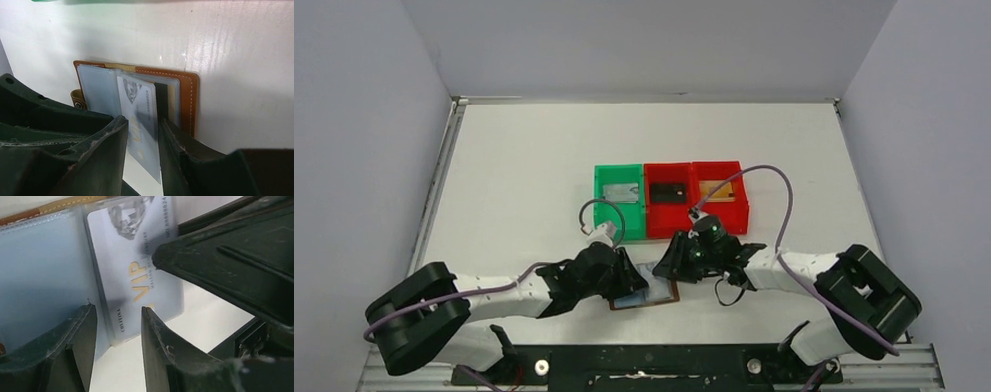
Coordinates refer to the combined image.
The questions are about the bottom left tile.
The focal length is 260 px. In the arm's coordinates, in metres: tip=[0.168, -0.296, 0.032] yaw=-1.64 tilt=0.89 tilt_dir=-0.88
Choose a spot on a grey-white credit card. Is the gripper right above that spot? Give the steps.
Grey-white credit card: at (136, 258)
Going straight down, the gripper lands at: (103, 302)
Gap right in the image ≈ 0.024 m
Gap up in the image ≈ 0.024 m
Image right, in the arm's axes = (cos(yaw), sin(yaw)) = (cos(-1.64), sin(-1.64)) = (-0.069, -0.998)
Image up, in the arm's axes = (-sin(yaw), cos(yaw)) = (0.998, -0.069)
Move = gap right * image right + gap up * image up = 0.024 * (-0.069, -0.998) + 0.024 * (0.998, -0.069) = (0.022, -0.026) m
New position = tip + move = (0.168, -0.296) + (0.022, -0.026) = (0.190, -0.322) m
Distance to move = sqrt(0.022^2 + (-0.026)^2) = 0.034 m
Lined up (within 0.02 m)? 0.034 >= 0.02, so no
